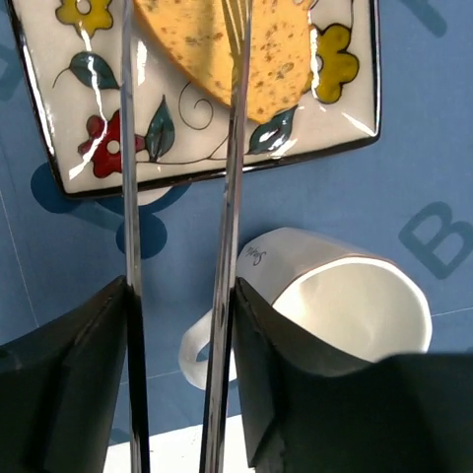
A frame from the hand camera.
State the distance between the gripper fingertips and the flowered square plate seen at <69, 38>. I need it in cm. roughly 17.0 cm
